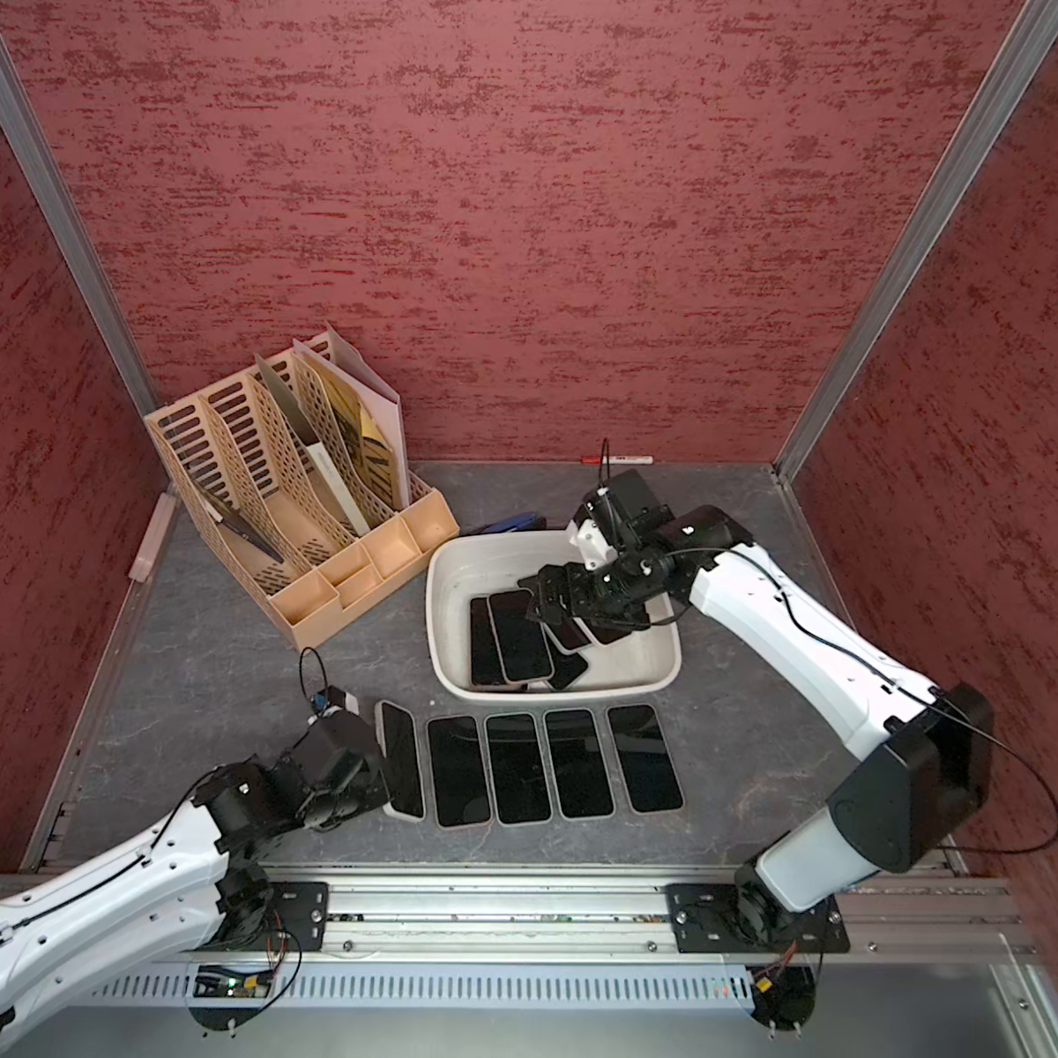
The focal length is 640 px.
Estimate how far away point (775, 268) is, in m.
0.963
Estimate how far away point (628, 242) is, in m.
0.926
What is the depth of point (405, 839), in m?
0.815
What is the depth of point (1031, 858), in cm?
74.5
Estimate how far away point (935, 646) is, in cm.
89.6
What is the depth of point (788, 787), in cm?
86.2
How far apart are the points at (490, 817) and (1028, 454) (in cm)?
78.2
